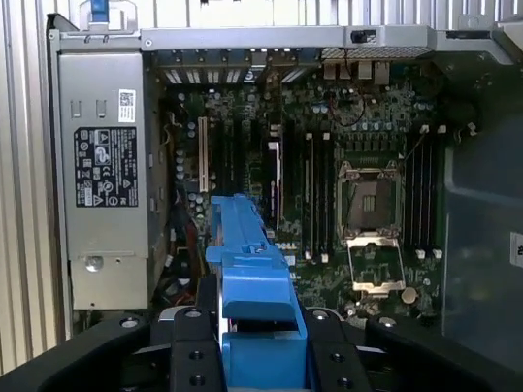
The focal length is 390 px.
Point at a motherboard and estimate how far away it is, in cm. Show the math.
Pixel: (334, 149)
Edges: (175, 187), (439, 196)
Apparent span = √((439 − 175)² + (196 − 187)²) = 264 px
Real span ≈ 31.8 cm
Distance from the camera = focal length × real span / apparent span = 390 × 31.8 / 264 = 47.0 cm
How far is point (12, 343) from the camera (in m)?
0.507
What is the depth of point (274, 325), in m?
0.109
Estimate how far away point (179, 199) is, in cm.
42.4
